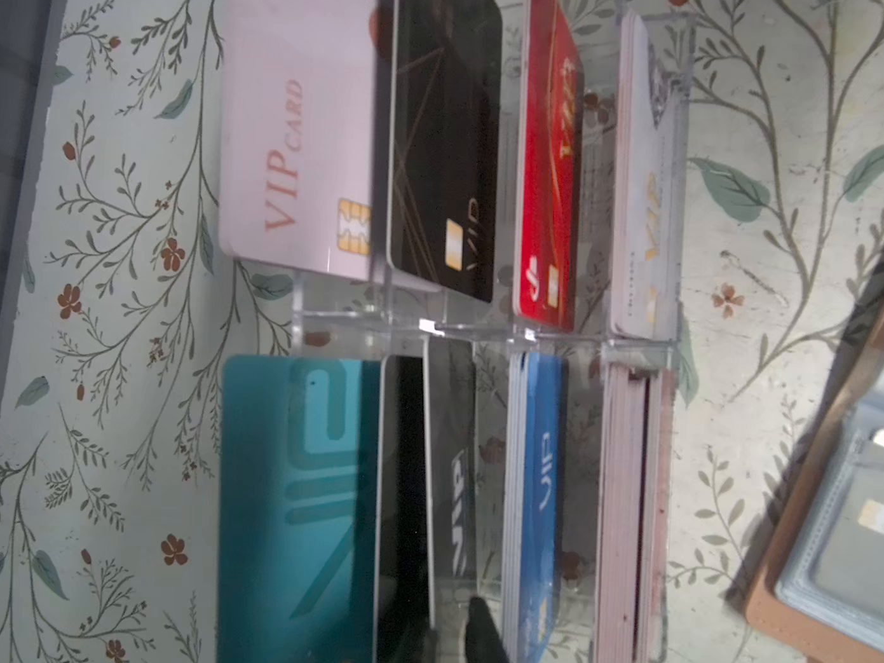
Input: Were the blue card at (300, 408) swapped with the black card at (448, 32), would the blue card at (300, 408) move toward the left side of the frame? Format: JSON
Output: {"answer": "no"}
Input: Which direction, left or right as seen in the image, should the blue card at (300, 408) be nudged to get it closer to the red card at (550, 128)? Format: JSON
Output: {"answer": "right"}
